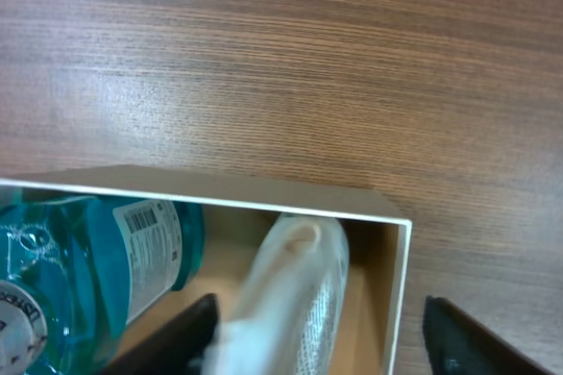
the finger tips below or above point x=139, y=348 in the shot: above
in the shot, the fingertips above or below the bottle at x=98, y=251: below
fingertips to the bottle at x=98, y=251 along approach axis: 3.9 cm
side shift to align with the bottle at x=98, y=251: left 9.3 cm
